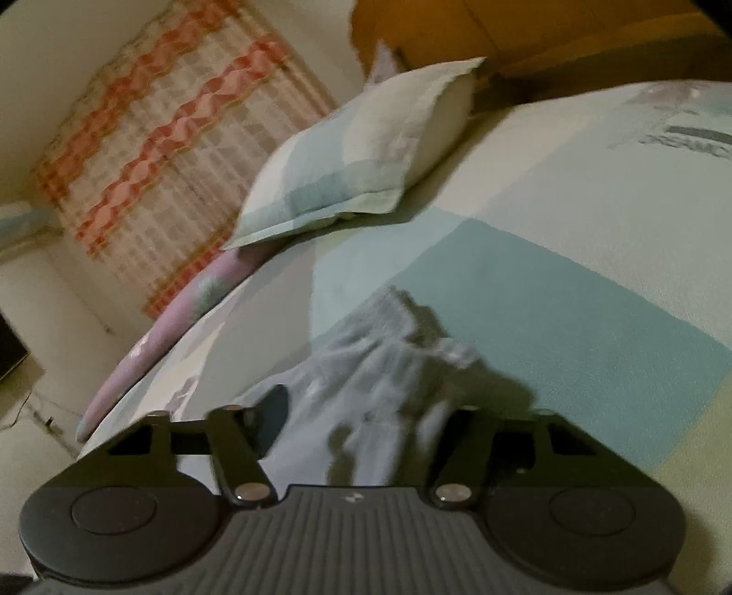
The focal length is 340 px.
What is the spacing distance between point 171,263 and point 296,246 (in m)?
2.215

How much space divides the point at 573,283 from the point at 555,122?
30.6cm

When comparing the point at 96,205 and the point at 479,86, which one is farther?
the point at 96,205

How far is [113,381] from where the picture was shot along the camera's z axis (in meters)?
1.094

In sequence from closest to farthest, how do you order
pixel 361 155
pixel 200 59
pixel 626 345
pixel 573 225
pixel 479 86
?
pixel 626 345 < pixel 573 225 < pixel 361 155 < pixel 479 86 < pixel 200 59

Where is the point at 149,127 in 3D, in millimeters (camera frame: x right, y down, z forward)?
(-1628, -1455, 1996)

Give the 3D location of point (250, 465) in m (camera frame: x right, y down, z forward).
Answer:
(-0.023, 0.032, 0.064)

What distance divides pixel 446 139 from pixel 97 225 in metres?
2.974

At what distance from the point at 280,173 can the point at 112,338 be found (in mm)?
2609

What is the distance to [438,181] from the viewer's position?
0.423 meters

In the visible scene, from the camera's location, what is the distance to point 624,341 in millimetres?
96

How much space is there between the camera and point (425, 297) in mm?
222

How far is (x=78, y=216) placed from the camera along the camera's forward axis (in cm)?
212.6

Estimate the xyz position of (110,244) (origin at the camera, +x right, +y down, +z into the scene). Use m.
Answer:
(-2.099, -0.590, 2.287)

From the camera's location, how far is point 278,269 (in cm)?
67.1

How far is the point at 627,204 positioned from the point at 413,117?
35.4 centimetres

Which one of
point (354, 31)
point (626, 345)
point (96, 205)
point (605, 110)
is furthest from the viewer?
point (96, 205)

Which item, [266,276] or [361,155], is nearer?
[361,155]

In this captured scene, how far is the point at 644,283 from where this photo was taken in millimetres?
102

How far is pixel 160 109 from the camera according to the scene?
195.5cm

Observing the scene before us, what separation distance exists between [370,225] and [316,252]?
12.4 centimetres

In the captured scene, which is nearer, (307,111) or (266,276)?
(266,276)

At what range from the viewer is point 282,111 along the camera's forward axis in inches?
84.70
